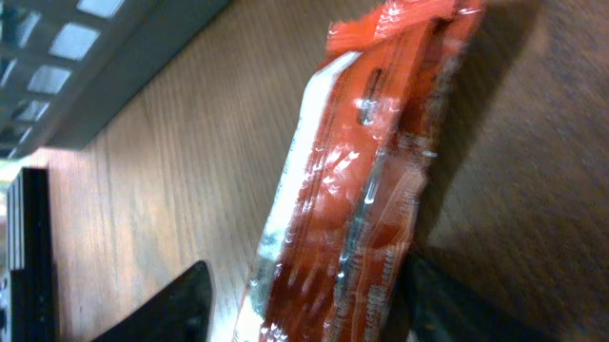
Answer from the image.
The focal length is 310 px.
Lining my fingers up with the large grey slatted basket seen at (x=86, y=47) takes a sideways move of 11.4 cm left.
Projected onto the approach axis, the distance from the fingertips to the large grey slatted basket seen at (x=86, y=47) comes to 10.0 cm.
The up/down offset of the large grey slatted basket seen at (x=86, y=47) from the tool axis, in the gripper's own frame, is 6.3 cm up.
